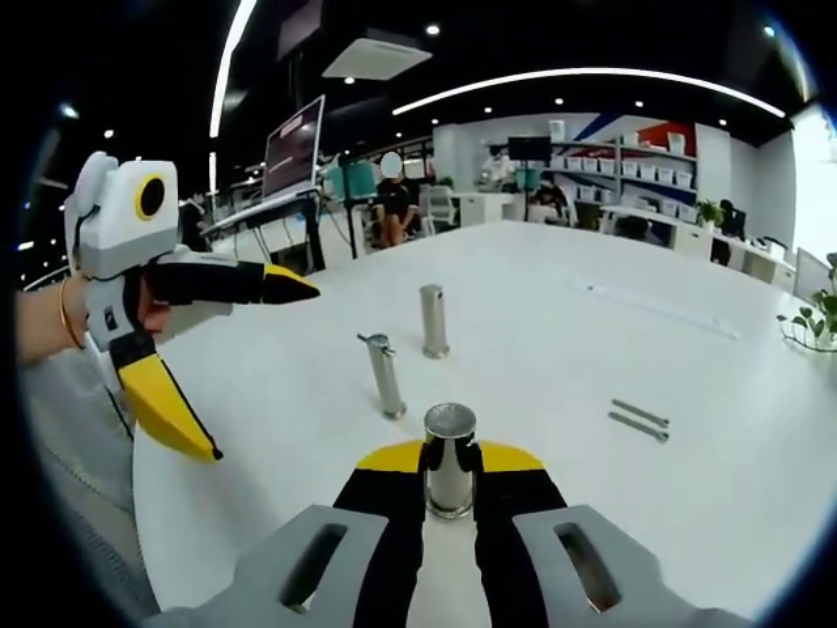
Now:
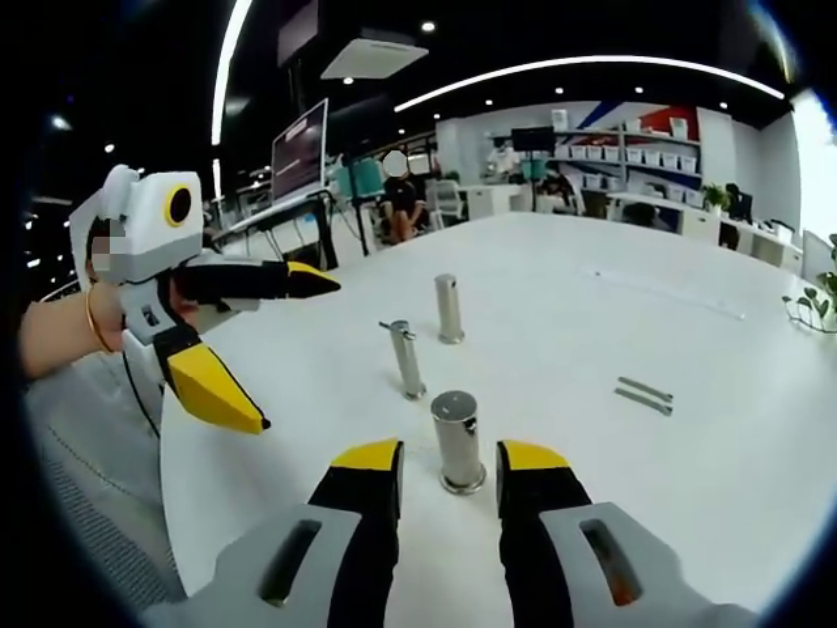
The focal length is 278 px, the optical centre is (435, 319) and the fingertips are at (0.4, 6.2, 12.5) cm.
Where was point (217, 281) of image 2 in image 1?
[189, 282]
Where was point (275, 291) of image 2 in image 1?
[249, 294]
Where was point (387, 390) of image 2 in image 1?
[365, 407]
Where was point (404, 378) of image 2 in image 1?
[383, 396]
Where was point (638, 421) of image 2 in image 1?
[632, 446]
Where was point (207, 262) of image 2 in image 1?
[179, 260]
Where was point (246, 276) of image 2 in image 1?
[220, 277]
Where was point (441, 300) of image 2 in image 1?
[426, 312]
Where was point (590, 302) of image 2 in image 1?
[582, 318]
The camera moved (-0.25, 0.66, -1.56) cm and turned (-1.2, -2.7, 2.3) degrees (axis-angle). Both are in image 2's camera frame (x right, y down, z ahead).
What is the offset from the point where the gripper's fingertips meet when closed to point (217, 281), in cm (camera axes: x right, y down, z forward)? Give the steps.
In image 1: (189, 282)
Lens distortion: too large to triangulate
Depth by eye ≈ 14.1 cm
Right of the camera ≈ -14.5 cm
Down from the camera ≈ -2.5 cm
Offset = (right, down, depth) − fingertips = (-14.5, -2.5, 14.1) − (0.4, 6.2, 12.5) = (-14.9, -8.7, 1.6) cm
Is that point where the fingertips would close? no
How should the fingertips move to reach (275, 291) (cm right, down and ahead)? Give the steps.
In image 1: (249, 294)
Lens distortion: too large to triangulate
Depth by eye ≈ 17.2 cm
Right of the camera ≈ -11.3 cm
Down from the camera ≈ -2.0 cm
Offset = (right, down, depth) − fingertips = (-11.3, -2.0, 17.2) − (0.4, 6.2, 12.5) = (-11.7, -8.2, 4.7) cm
Is that point where the fingertips would close? no
